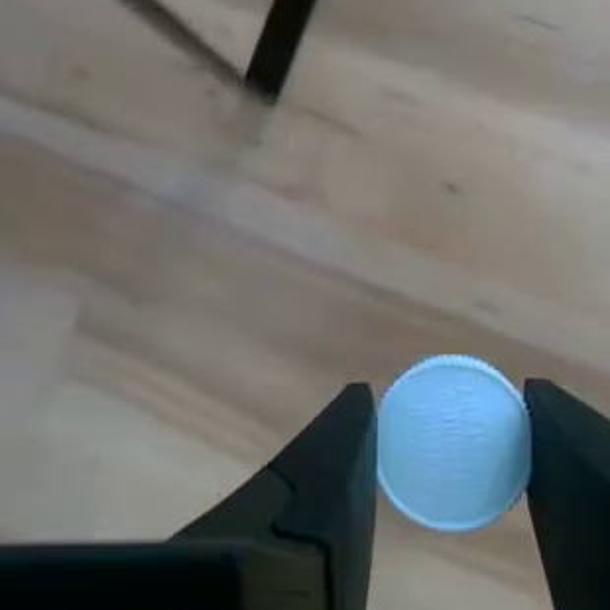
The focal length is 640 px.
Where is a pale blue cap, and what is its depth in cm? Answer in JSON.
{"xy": [451, 443], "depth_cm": 9.9}
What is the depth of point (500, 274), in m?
0.177
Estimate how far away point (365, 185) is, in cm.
17.9
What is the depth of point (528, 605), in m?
0.179
